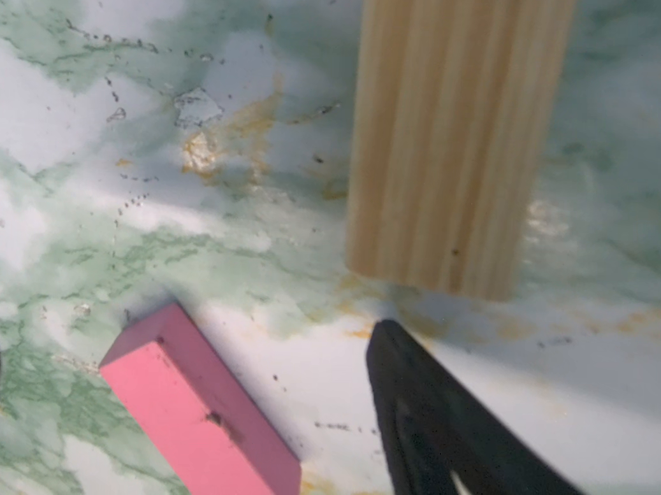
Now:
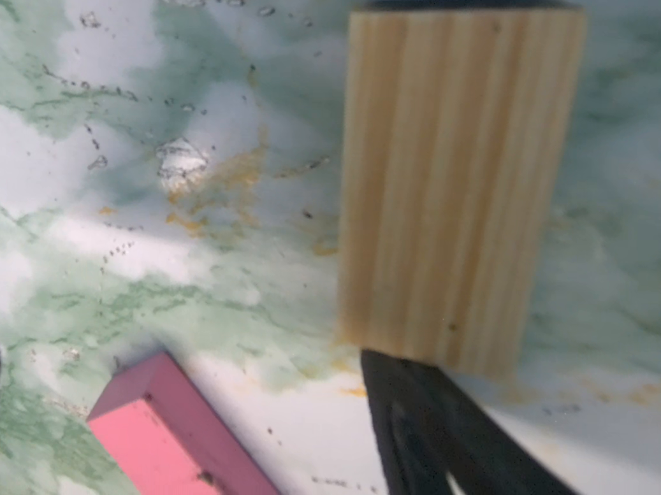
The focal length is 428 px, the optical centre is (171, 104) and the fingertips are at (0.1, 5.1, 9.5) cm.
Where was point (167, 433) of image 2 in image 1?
[178, 375]
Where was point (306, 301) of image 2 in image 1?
[314, 245]
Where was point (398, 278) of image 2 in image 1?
[405, 208]
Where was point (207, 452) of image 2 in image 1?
[215, 395]
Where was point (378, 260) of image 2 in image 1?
[387, 191]
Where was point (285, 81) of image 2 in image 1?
[300, 29]
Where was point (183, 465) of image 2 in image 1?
[192, 407]
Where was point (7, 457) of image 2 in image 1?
[14, 418]
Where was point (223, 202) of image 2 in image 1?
[237, 150]
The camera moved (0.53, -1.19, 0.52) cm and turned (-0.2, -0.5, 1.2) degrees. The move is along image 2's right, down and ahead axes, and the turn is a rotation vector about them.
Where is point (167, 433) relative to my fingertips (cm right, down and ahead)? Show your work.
Same point in image 1: (178, 375)
Lens distortion: small
Corrected for the turn = (178, 375) rotated by (0.2, 0.5, -1.2) degrees = (187, 373)
Parallax in y = 373 − 433 = -60 px
Pixels from centre = 373 − 104 = 269 px
Depth = (focal length × move down − pixels from centre × move ahead) / parallax = (428 × (-1.19) − 269 × 0.52) / (-60) = (-509.32 − 139.88) / (-60) = -649.2 / (-60) = 10.8 cm
Right of the camera ≈ -0.1 cm
Down from the camera ≈ 7.8 cm
From the fingertips = (right, down, depth) − fingertips = (-0.1, 7.8, 10.8) − (0.1, 5.1, 9.5) = (-0.2, 2.7, 1.3) cm
Would the fingertips close on that exact spot? no
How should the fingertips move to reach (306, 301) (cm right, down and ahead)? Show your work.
Same point in image 1: (314, 245)
Lens distortion: small
Corrected for the turn = (314, 245) rotated by (0.2, 0.5, -1.2) degrees = (321, 241)
Parallax in y = 241 − 301 = -60 px
Pixels from centre = 241 − 104 = 137 px
Depth = (focal length × move down − pixels from centre × move ahead) / parallax = (428 × (-1.19) − 137 × 0.52) / (-60) = (-509.32 − 71.24) / (-60) = -580.56 / (-60) = 9.7 cm
Right of the camera ≈ 3.1 cm
Down from the camera ≈ 4.2 cm
From the fingertips = (right, down, depth) − fingertips = (3.1, 4.2, 9.7) − (0.1, 5.1, 9.5) = (3.0, -0.9, 0.2) cm
Would the fingertips close on that exact spot? maybe
